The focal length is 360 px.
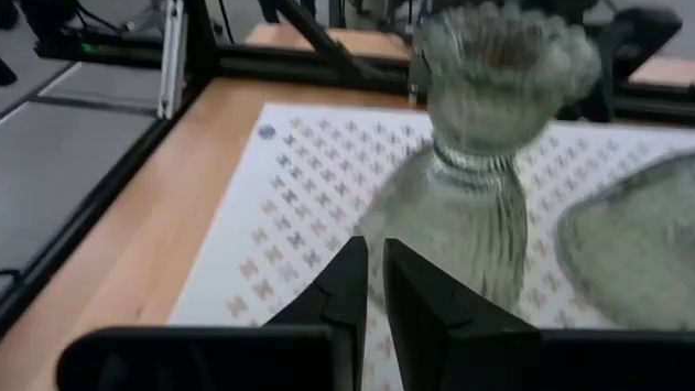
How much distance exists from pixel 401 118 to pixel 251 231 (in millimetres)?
110

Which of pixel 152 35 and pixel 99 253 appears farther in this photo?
pixel 152 35

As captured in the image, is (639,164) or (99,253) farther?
(99,253)

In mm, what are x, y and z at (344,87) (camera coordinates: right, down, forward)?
(-5, -154, 507)

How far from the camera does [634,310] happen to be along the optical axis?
13.0 centimetres

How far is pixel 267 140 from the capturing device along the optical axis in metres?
0.195

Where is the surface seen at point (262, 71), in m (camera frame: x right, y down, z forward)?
(-0.123, -0.180, 0.514)

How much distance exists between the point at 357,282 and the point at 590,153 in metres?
0.179

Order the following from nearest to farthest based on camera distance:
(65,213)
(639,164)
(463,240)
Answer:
(463,240), (639,164), (65,213)

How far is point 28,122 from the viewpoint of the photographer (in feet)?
1.474

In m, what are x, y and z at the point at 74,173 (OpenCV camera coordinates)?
(-0.301, -0.024, 0.387)

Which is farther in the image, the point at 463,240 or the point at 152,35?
the point at 152,35

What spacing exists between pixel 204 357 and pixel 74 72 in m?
0.678

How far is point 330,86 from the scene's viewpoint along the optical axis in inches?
20.17

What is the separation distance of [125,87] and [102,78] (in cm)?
5.1

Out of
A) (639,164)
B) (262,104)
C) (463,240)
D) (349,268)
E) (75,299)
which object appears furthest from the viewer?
(262,104)

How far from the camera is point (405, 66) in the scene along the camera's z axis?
0.511 meters

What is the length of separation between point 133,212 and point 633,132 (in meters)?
0.414

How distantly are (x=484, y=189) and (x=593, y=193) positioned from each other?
0.256 ft

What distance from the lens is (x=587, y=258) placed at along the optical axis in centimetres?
14.4

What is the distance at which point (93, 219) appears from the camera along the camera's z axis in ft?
1.157

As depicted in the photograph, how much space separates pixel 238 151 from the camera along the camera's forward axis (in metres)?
0.420

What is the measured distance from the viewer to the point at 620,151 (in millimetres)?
194
